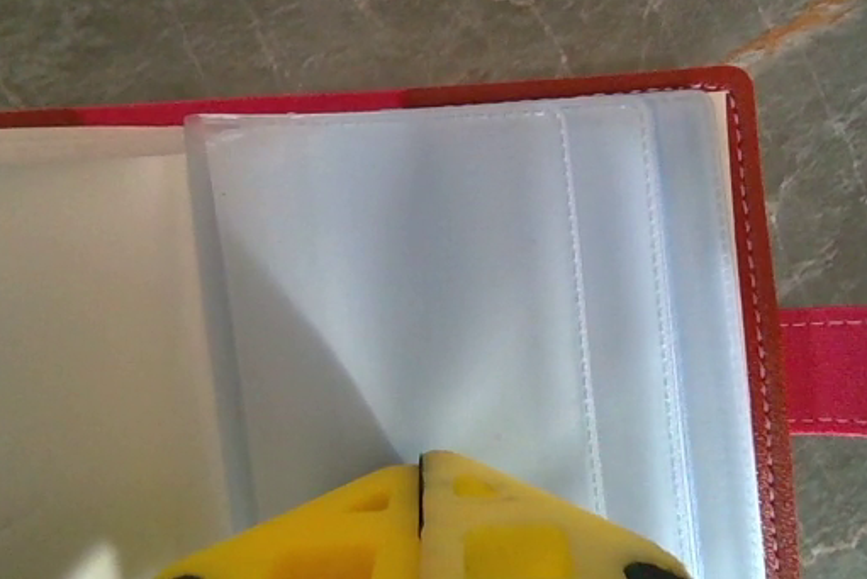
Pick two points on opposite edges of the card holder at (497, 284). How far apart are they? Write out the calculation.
Physical size ≈ 8.1 cm
Edge pixels: (219, 396), (745, 368)
Size in the image = √((745 - 219)² + (396 - 368)²) = 527 px
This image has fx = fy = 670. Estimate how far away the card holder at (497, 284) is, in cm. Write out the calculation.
Distance from the camera = focal length × physical size / size in the image = 670 × 8.1 / 527 = 10.3 cm
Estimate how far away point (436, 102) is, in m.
0.101
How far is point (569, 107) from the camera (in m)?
0.101
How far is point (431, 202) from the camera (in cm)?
9.6
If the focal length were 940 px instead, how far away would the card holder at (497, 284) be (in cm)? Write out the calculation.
Distance from the camera = focal length × physical size / size in the image = 940 × 8.1 / 527 = 14.4 cm
